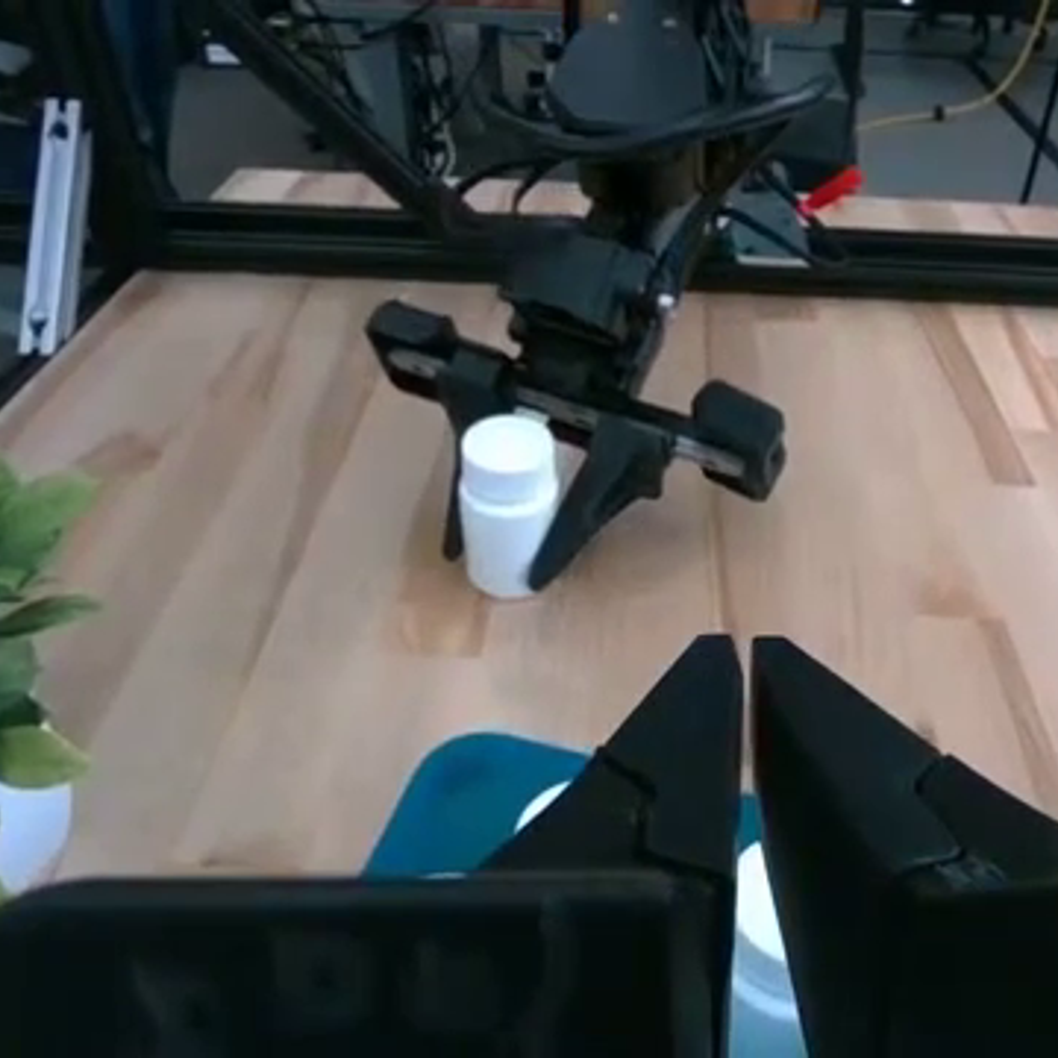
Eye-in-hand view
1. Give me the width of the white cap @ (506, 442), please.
3.5 cm.
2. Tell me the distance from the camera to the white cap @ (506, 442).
37.8 cm.
